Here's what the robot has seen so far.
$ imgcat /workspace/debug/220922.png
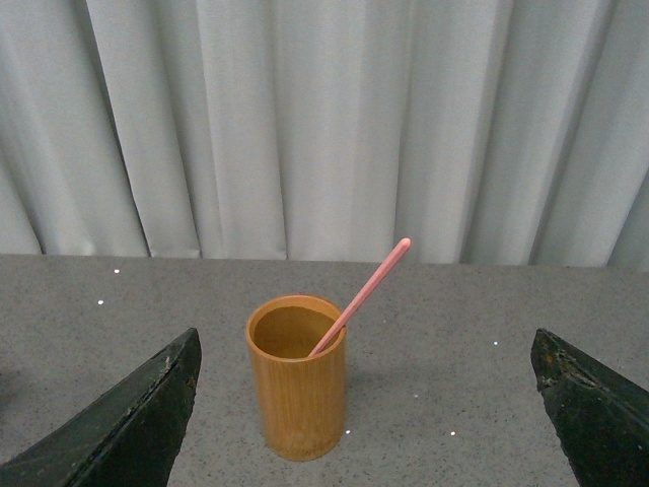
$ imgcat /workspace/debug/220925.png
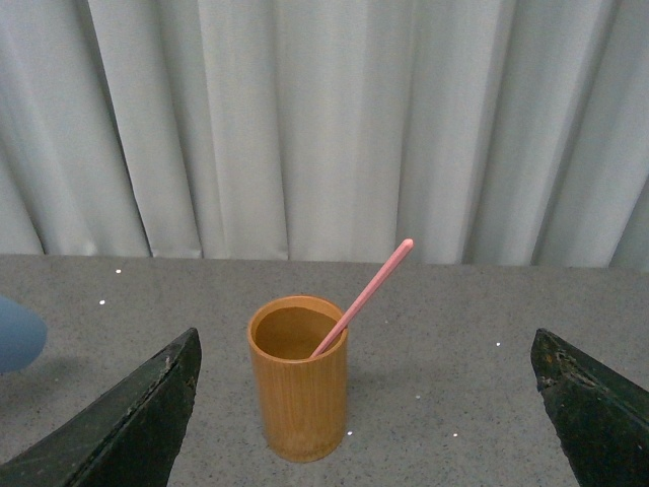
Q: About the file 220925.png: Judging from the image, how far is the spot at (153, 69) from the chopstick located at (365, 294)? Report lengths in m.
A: My estimate is 0.402 m.
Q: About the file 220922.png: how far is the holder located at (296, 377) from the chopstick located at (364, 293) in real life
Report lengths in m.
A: The distance is about 0.081 m.
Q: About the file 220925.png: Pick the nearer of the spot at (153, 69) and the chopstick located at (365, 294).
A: The closer one is the chopstick located at (365, 294).
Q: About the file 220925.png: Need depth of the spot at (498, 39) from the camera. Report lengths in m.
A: The depth is 0.483 m.
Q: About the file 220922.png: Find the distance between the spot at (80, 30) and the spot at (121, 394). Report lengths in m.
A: I'd say 0.575 m.
